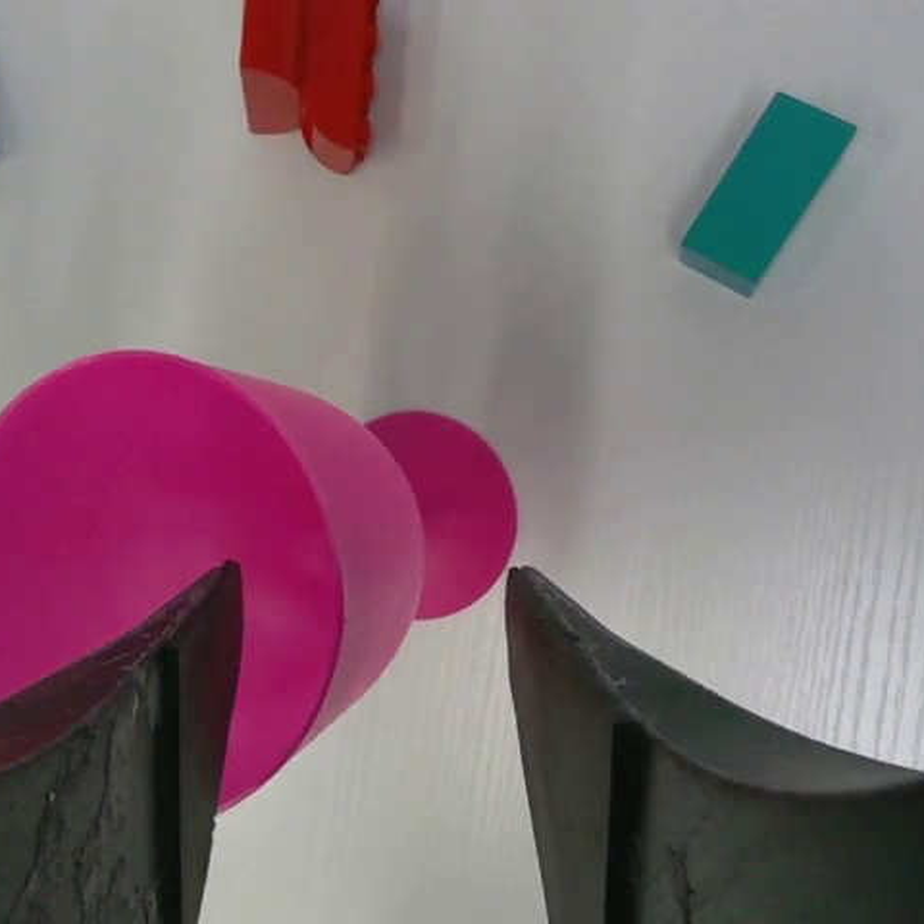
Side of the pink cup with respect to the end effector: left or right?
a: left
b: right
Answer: a: left
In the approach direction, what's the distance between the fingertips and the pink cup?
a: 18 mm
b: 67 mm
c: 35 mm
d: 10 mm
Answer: c: 35 mm
